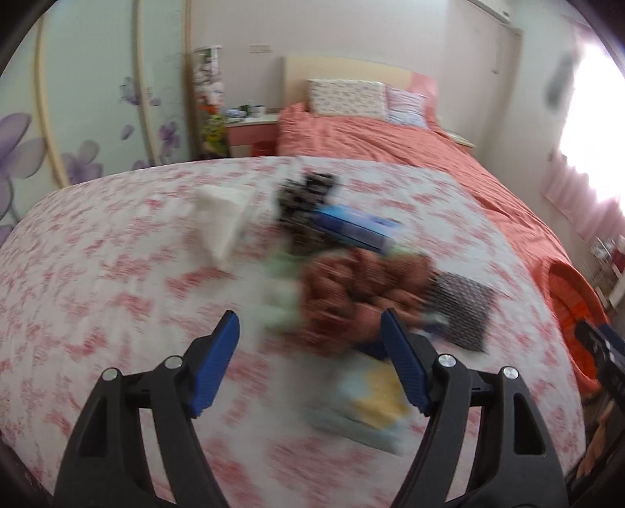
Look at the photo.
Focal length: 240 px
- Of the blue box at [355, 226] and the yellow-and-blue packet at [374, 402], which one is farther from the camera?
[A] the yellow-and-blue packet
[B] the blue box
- B
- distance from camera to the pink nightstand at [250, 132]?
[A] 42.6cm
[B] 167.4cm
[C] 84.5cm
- B
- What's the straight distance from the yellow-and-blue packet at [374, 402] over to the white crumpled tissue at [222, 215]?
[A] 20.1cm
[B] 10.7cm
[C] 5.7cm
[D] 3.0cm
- A
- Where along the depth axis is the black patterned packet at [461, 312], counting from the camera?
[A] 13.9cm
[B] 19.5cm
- B
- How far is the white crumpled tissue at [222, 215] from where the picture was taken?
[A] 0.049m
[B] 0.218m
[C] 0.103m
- B
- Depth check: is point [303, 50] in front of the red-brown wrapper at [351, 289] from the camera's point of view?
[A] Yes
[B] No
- B
